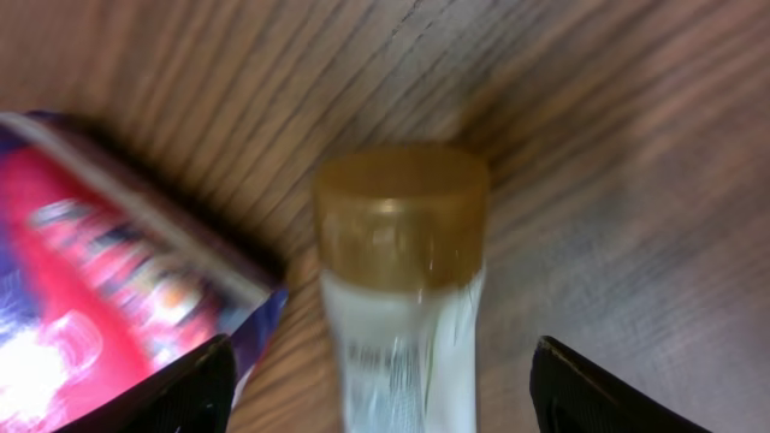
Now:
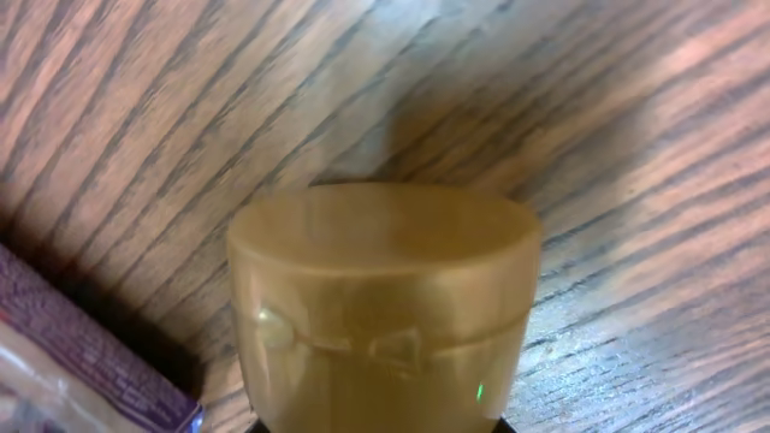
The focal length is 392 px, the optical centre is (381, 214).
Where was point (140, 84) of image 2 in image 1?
[240, 61]
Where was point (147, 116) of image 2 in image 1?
[244, 82]
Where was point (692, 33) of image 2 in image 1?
out of view
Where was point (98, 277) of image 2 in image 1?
[212, 200]
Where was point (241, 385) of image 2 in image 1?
[311, 275]
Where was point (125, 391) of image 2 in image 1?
[240, 263]
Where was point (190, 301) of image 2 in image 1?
[272, 215]
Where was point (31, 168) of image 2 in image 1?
[170, 126]
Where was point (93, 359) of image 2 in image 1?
[219, 243]
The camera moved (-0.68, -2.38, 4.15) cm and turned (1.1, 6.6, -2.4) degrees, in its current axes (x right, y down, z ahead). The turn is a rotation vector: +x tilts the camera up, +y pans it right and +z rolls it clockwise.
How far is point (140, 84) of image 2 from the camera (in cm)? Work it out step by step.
Match in image 1: (240, 61)
Lens distortion: small
Without the rotation = (240, 61) rotated by (-1.1, -6.6, 2.4) degrees = (195, 55)
Disparity in x = 195 − 140 = 55 px
Pixels from centre = 195 − 381 = -186 px
Depth = (focal length × move right − pixels from centre × move ahead) ÷ disparity = (392 × (-0.68) − (-186) × 4.15) ÷ 55 = (-266.56 − (-771.9)) ÷ 55 = 505.34 ÷ 55 = 9.2 cm
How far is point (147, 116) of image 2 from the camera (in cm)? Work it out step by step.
Match in image 1: (244, 82)
Lens distortion: small
Without the rotation = (244, 82) rotated by (-1.1, -6.6, 2.4) degrees = (198, 77)
Disparity in x = 198 − 147 = 51 px
Pixels from centre = 198 − 381 = -183 px
Depth = (focal length × move right − pixels from centre × move ahead) ÷ disparity = (392 × (-0.68) − (-183) × 4.15) ÷ 51 = (-266.56 − (-759.45)) ÷ 51 = 492.89 ÷ 51 = 9.7 cm
